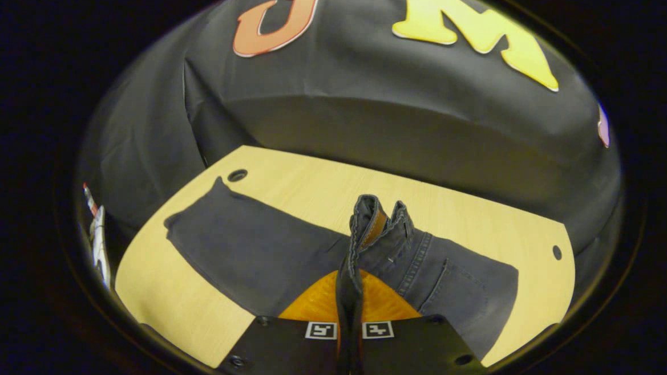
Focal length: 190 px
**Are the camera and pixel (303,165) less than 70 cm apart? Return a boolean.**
True

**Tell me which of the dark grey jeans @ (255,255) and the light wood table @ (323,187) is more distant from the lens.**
The light wood table.

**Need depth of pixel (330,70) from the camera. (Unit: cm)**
28.3 cm.

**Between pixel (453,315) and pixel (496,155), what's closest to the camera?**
Pixel (453,315).

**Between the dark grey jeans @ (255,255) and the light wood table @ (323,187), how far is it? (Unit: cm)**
18.9 cm.

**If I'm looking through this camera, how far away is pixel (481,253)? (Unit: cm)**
19.9 cm.

